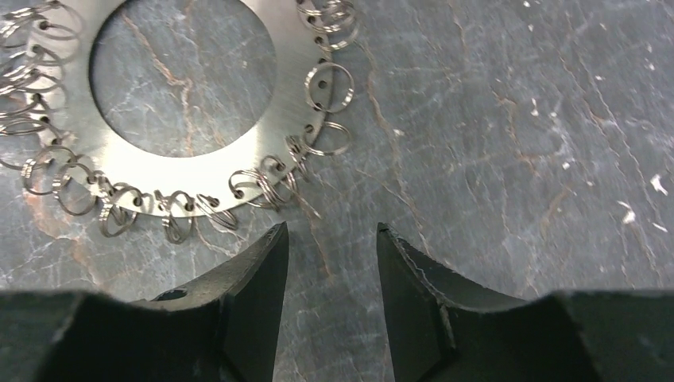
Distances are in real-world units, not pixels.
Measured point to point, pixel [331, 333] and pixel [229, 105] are 11.7 cm apart.
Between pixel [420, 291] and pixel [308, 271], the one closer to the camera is pixel [420, 291].
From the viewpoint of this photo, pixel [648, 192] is 17.8 cm away.
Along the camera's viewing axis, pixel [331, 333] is 15.6 cm out.
